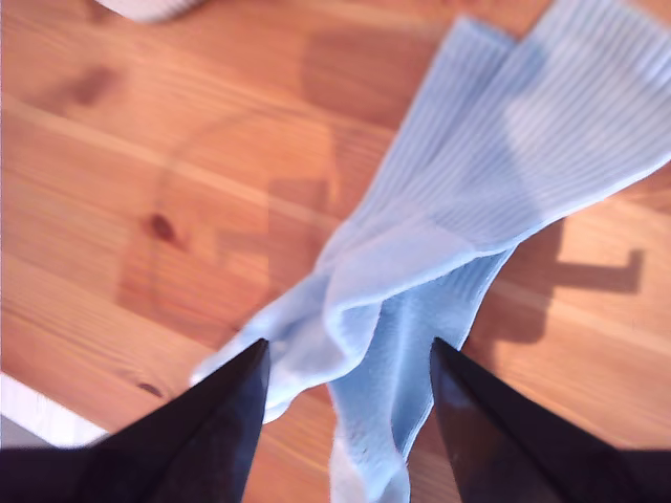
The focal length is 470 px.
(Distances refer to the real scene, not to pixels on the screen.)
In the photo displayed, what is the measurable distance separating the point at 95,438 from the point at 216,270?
150mm

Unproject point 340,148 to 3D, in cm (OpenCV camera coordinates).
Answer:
(-0.1, -4.8, 21.4)

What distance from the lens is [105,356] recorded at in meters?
0.282

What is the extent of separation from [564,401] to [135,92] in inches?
9.84

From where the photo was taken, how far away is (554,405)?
20.4 centimetres

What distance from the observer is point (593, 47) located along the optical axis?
0.156m

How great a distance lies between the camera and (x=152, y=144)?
0.803 ft

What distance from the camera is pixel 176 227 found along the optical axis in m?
0.249

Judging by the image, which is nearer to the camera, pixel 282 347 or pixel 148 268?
pixel 282 347

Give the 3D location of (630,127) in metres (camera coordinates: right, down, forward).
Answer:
(0.099, -0.044, 0.164)

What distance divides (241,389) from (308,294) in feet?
0.322

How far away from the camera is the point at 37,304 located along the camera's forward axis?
0.291 metres

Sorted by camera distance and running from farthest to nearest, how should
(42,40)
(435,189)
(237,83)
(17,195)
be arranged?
(17,195) → (42,40) → (237,83) → (435,189)

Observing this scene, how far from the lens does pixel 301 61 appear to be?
0.213 metres

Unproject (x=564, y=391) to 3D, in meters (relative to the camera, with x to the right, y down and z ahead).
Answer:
(0.094, 0.058, 0.202)

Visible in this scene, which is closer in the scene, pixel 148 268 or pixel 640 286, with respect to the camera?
pixel 640 286

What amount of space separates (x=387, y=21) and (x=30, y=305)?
0.866ft

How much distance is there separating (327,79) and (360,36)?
0.073 ft

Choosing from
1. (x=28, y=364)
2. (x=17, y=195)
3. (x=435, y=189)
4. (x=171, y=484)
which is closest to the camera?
(x=171, y=484)

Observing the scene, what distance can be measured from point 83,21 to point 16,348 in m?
0.205

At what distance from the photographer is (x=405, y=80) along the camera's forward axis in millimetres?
200

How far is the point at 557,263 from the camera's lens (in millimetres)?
193

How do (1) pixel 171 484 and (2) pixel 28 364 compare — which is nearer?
(1) pixel 171 484
